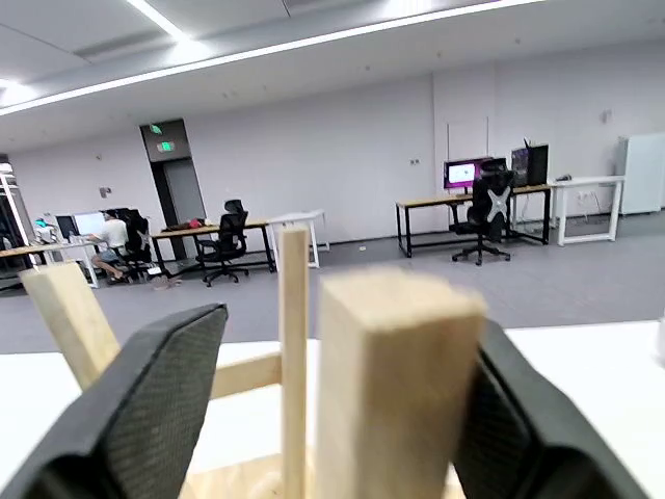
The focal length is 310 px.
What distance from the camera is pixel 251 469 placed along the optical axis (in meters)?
0.28

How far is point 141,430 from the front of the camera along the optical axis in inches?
2.40

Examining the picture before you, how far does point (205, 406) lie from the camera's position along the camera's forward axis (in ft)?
0.28

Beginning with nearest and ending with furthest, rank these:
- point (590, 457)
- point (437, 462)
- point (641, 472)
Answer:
point (590, 457), point (437, 462), point (641, 472)

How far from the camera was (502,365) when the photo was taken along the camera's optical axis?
0.06 meters

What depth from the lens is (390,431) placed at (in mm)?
66

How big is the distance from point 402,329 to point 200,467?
321mm

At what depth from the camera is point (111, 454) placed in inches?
2.12

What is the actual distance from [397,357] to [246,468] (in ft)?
0.93

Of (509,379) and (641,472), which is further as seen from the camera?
(641,472)

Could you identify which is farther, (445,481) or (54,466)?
(445,481)

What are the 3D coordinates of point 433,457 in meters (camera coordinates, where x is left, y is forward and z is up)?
(-0.023, 0.068, -0.039)

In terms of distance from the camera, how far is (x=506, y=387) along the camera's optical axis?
0.191ft

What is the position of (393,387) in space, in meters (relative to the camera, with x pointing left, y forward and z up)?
(-0.013, 0.064, -0.022)

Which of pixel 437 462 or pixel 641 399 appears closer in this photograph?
pixel 437 462

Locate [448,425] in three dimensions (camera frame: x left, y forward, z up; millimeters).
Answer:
(-25, 66, -31)

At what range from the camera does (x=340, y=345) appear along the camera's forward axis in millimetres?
74

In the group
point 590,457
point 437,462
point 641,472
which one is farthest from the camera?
point 641,472

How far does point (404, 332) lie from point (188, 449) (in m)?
0.06

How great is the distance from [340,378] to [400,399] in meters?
0.01

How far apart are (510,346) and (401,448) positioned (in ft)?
0.10

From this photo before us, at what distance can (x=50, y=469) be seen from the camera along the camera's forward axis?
48mm
